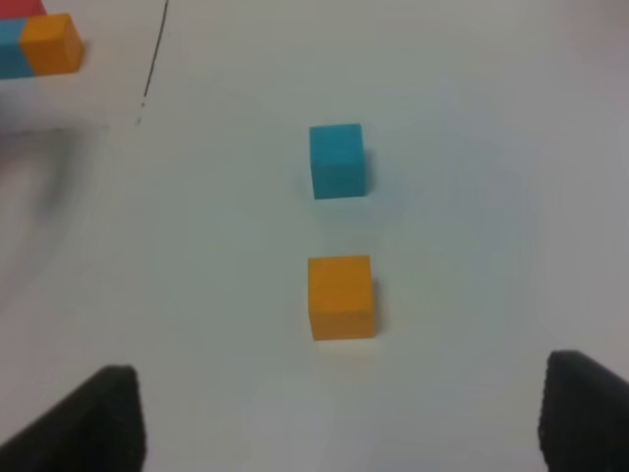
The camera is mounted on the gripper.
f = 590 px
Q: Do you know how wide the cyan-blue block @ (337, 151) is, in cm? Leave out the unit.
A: 4
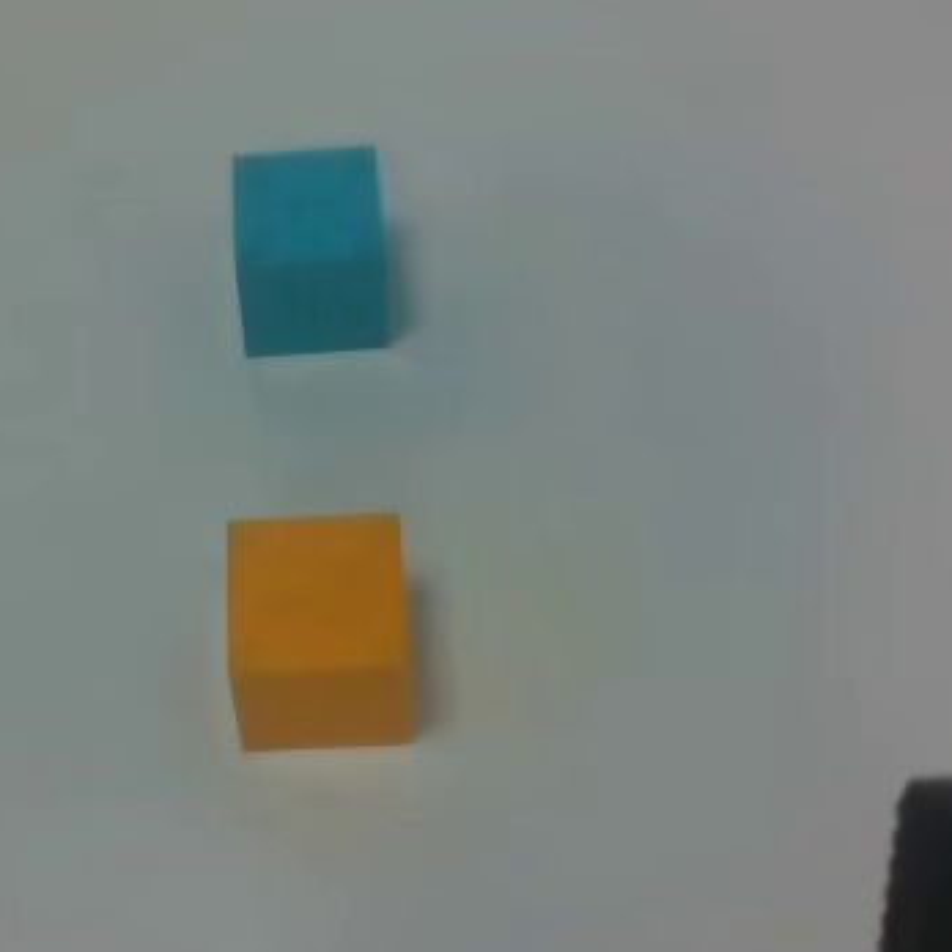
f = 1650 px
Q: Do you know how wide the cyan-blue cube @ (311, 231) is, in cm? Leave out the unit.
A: 4
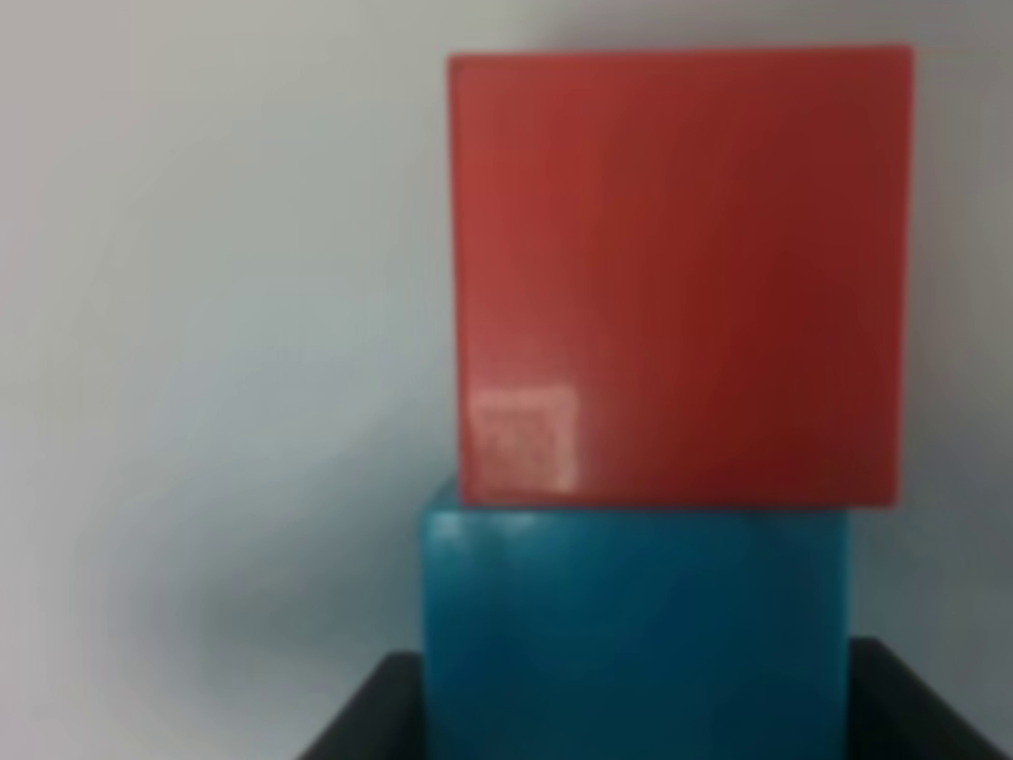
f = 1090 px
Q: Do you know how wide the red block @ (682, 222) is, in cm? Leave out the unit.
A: 4
